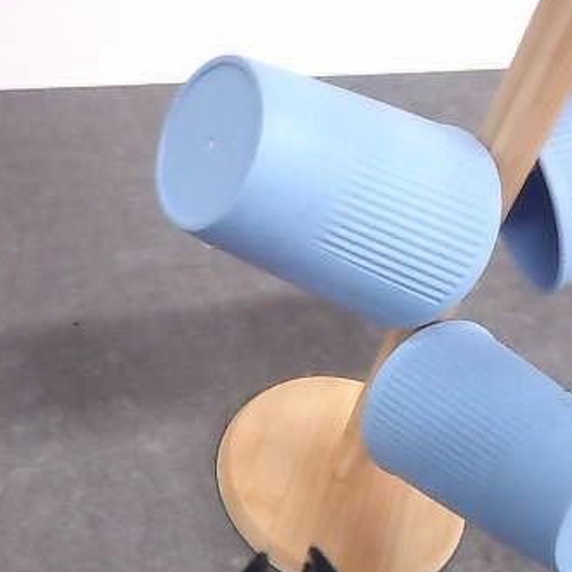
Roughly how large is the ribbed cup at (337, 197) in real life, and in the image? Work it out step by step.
Real size ≈ 12.7 cm
Endpoints: (162, 137), (491, 250)
Size in pixels = √((491 − 162)² + (250 − 137)²) = 348 px
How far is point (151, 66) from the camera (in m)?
0.72
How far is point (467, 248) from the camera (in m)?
0.29
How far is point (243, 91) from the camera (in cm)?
24.6
